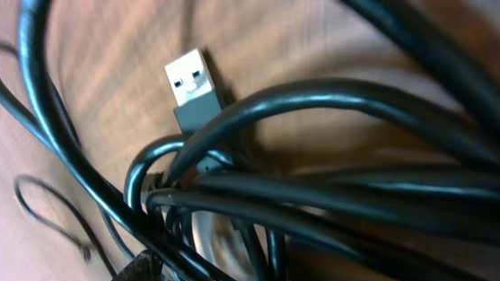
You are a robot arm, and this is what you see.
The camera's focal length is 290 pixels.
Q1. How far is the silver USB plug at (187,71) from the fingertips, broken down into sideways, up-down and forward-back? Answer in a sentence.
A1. Relative to the jaws and in their own frame, the silver USB plug at (187,71) is 10 millimetres to the left, 60 millimetres up and 13 millimetres forward.

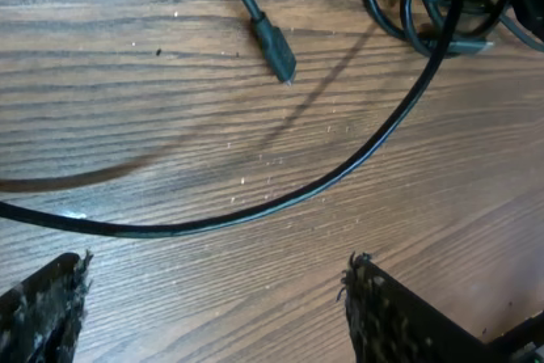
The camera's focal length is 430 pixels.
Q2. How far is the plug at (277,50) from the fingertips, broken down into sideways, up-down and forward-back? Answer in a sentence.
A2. Relative to the jaws and in their own frame, the plug at (277,50) is 24 millimetres to the right, 22 millimetres up and 107 millimetres forward.

